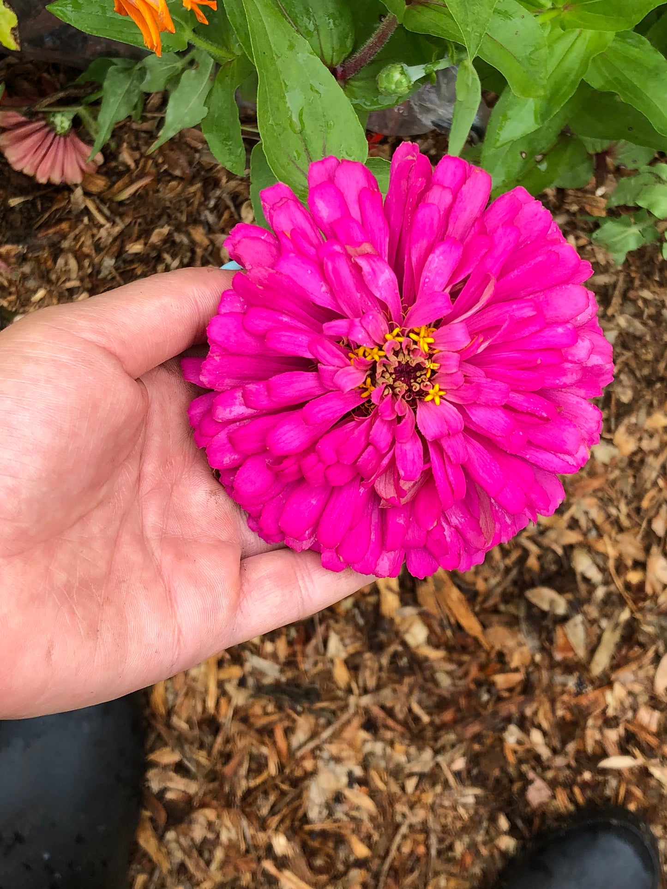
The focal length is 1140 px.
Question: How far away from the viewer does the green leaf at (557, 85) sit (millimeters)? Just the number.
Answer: 454

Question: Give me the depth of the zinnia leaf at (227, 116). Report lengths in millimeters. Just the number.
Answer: 486

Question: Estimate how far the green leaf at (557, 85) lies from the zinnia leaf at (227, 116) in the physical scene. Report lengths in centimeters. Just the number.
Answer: 13.8

